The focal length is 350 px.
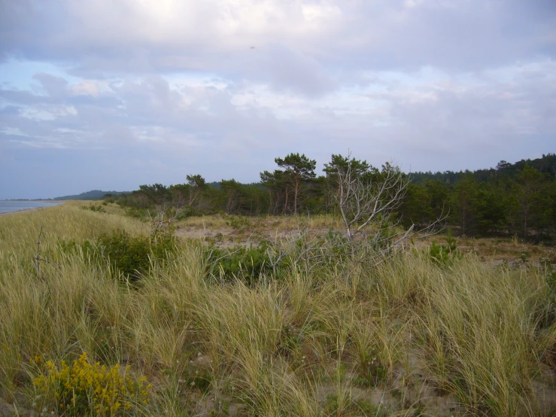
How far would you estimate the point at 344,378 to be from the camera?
93.1 inches

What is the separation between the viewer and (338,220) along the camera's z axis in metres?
13.8

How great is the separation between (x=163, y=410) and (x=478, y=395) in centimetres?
199

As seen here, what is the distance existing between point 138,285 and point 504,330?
417 centimetres

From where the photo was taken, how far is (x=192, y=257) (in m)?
4.68

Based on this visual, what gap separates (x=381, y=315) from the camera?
10.9 feet

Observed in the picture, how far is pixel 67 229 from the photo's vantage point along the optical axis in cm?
936

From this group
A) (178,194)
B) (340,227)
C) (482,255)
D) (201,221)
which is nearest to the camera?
(482,255)

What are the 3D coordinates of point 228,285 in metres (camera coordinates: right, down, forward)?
(-0.61, 0.95, 4.27)

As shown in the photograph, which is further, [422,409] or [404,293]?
[404,293]

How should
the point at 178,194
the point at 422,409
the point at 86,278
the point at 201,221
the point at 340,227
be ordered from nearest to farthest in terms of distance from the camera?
the point at 422,409 → the point at 86,278 → the point at 340,227 → the point at 201,221 → the point at 178,194

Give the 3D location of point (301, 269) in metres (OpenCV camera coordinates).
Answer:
(0.30, 0.79, 4.45)

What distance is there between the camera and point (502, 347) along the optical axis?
2467 millimetres

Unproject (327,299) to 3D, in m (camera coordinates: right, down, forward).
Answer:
(0.54, 0.99, 3.73)

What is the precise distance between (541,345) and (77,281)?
4340 mm

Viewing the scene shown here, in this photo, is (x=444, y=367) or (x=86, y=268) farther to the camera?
(x=86, y=268)

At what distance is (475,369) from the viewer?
233 centimetres

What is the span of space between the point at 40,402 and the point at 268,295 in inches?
71.3

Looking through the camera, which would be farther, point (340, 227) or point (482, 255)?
point (340, 227)

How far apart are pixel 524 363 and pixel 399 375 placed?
0.86m

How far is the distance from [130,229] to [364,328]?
1092 cm

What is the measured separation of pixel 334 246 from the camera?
4.95m

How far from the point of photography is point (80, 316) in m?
3.15
